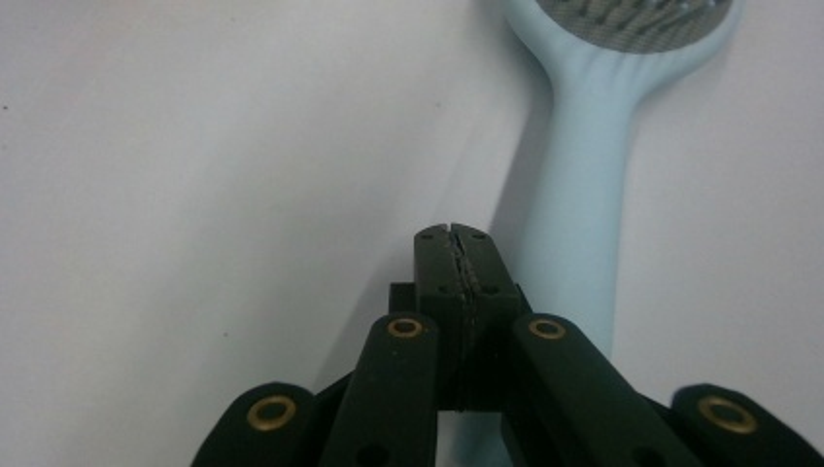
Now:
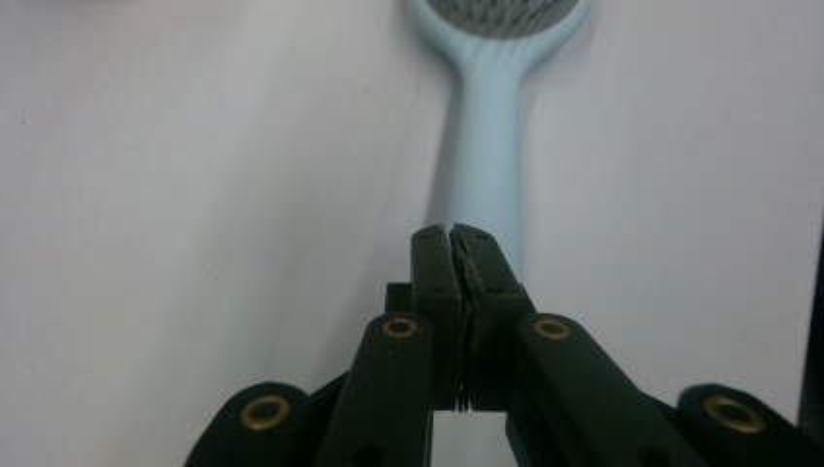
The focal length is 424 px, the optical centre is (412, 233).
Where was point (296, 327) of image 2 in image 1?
hidden
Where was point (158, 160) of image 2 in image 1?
[165, 166]
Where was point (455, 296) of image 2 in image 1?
on the gripper
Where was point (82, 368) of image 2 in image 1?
[29, 436]
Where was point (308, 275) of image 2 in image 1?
[344, 338]
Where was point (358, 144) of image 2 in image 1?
[423, 170]
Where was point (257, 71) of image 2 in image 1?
[300, 65]
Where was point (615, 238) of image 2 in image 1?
[765, 328]
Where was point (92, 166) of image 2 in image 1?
[81, 165]
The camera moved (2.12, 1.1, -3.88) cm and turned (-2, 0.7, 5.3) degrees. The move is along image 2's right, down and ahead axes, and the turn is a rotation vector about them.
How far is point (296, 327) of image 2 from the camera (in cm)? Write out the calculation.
Same point in image 1: hidden, so can't triangulate
Depth ≈ 15.3 cm
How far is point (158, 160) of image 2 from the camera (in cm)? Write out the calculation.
Same point in image 1: (165, 166)
Lens distortion: small
Corrected for the turn = (165, 166) rotated by (2, -0.7, -5.3) degrees = (151, 174)
Disparity in y = 174 - 160 = 14 px
Pixels from centre = 174 - 233 = -59 px
Depth = (focal length × move down - pixels from centre × move ahead) / disparity = (424 × 1.1 - (-59) × (-3.88)) / 14 = (466.4 - 228.92) / 14 = 237.48 / 14 = 17.0 cm
